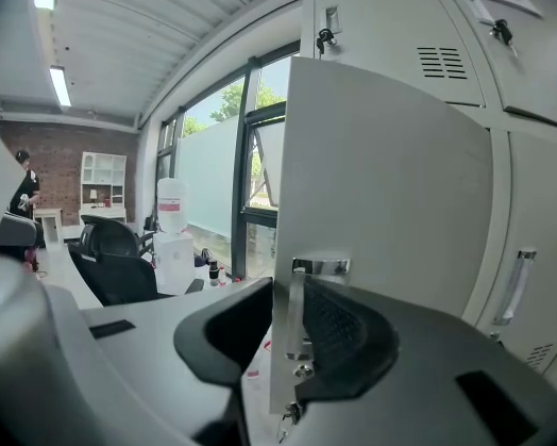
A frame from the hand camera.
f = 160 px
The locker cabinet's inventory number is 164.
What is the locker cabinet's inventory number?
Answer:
The locker cabinet's inventory number is 164.
How far off is the point at (200, 138) from whoever took this picture? Report lengths in m. No need to be exact.
Answer:
That's 1.8 m.
I'd like to know the distance between the point at (152, 197) and the point at (151, 163). Report lengths in m. No need to be exact.
Answer:
I get 0.7 m.
Checking: how far is the door at (388, 179) from the point at (200, 138)? Report lengths in m. No need to be exact.
Answer:
That's roughly 2.3 m.
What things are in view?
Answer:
Gripper, lockers, keys, office chair, water dispenser, windows, shelf unit, person
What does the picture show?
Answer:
A black gripper reaches toward the handle of a pale metal locker door in a bright office with large windows, a black chair and a brick wall at the back.
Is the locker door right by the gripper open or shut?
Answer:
It is open.
